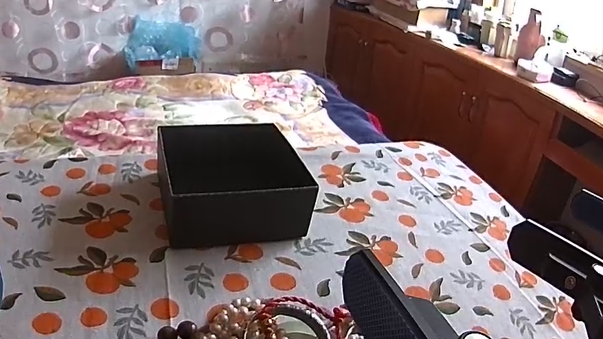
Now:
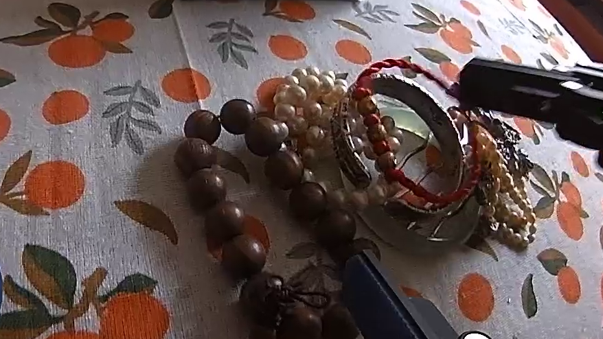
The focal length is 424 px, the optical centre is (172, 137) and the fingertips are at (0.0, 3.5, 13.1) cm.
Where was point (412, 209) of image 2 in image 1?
out of view
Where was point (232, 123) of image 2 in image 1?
[183, 334]
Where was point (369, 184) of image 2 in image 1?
out of view
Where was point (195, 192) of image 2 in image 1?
out of view
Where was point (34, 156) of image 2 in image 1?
out of view
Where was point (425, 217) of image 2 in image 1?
out of view
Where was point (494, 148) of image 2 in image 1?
out of view
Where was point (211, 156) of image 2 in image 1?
out of view
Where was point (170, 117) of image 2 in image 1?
[152, 327]
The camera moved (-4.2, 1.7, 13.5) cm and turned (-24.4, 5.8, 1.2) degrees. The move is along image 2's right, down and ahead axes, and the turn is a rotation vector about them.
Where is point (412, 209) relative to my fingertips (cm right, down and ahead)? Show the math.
Same point in image 1: out of view, so can't triangulate
Depth ≈ 13.6 cm
Right of the camera ≈ 8.8 cm
Down from the camera ≈ 2.6 cm
From the fingertips = (right, down, depth) − fingertips = (8.8, 2.6, 13.6) − (0.0, 3.5, 13.1) = (8.8, -0.9, 0.5) cm
Between the fingers? no
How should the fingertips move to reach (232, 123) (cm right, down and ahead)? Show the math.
Same point in image 1: (183, 334)
Lens distortion: noticeable, but triangulation still works here
Corrected for the turn = (183, 334) rotated by (24.4, -5.8, -1.2) degrees = (142, 141)
Disparity in x = 142 − 232 = -90 px
Pixels from centre = 142 − 172 = -30 px
Depth = (focal length × move right − pixels from centre × move ahead) / disparity = (424 × (-4.2) − (-30) × 13.5) / (-90) = (-1780.8 − (-405)) / (-90) = -1375.8 / (-90) = 15.3 cm
Right of the camera = (x − centre x) × depth / focal length = (232 − 172) × 15.3 / 424 = 2.2 cm
Down from the camera = (y − centre y) × depth / focal length = (123 − 137) × 15.3 / 424 = -0.5 cm
From the fingertips = (right, down, depth) − fingertips = (2.2, -0.5, 15.3) − (0.0, 3.5, 13.1) = (2.2, -4.0, 2.2) cm
Between the fingers? no
